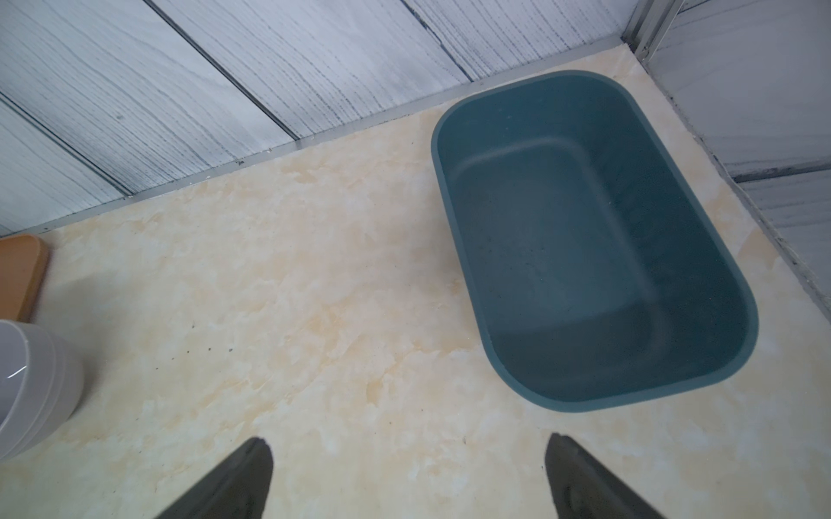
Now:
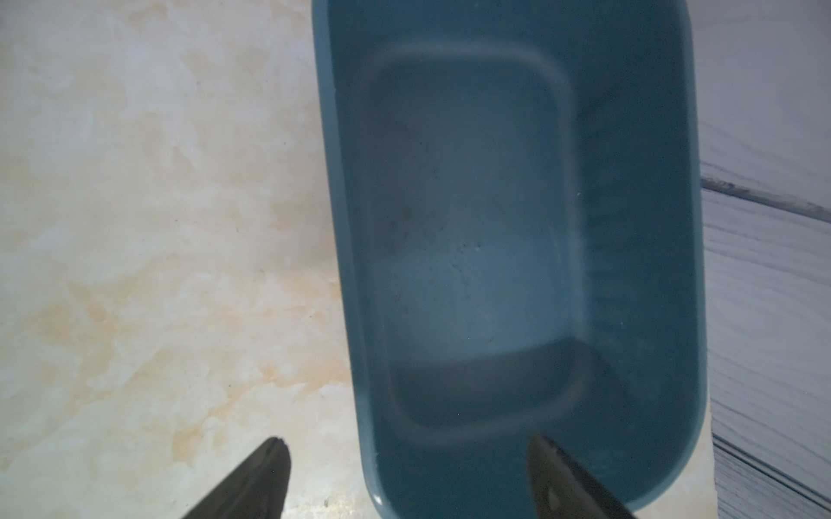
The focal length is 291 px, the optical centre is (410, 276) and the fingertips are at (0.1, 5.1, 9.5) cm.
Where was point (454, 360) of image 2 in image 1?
[542, 326]
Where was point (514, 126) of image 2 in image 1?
[549, 178]
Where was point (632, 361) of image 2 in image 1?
[691, 296]
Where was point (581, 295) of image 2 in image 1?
[637, 266]
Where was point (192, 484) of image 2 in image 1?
[377, 418]
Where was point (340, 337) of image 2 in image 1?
[458, 318]
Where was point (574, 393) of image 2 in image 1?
[659, 343]
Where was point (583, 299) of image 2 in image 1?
[640, 268]
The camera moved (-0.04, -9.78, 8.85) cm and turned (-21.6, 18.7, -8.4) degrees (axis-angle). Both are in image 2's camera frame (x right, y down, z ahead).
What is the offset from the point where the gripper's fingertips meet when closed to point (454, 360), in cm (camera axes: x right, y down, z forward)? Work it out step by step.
Same point in image 1: (542, 326)
Lens distortion: small
Without the rotation = (542, 326) rotated by (21.6, -18.7, 8.4) degrees = (438, 225)
Disparity in y = 225 - 360 = -135 px
Pixels from centre = 225 - 276 = -51 px
Depth = (focal length * move down - pixels from centre * move ahead) / disparity = (291 * (-9.78) - (-51) * 8.85) / (-135) = (-2845.98 - (-451.35)) / (-135) = -2394.63 / (-135) = 17.7 cm
Right of the camera ~ 2.7 cm
Down from the camera ~ 4.7 cm
Offset = (right, down, depth) - fingertips = (2.7, 4.7, 17.7) - (0.1, 5.1, 9.5) = (2.6, -0.4, 8.2) cm
Would closing now pinch that exact spot? no
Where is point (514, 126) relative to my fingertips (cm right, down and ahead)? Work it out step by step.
Same point in image 1: (549, 178)
Lens distortion: small
Without the rotation = (549, 178) rotated by (21.6, -18.7, 8.4) degrees = (482, 70)
Disparity in y = 70 - 126 = -56 px
Pixels from centre = 70 - 276 = -206 px
Depth = (focal length * move down - pixels from centre * move ahead) / disparity = (291 * (-9.78) - (-206) * 8.85) / (-56) = (-2845.98 - (-1823.1)) / (-56) = -1022.88 / (-56) = 18.3 cm
Right of the camera ~ 6.6 cm
Down from the camera ~ -8.8 cm
Offset = (right, down, depth) - fingertips = (6.6, -8.8, 18.3) - (0.1, 5.1, 9.5) = (6.5, -13.9, 8.8) cm
Would closing now pinch that exact spot? no
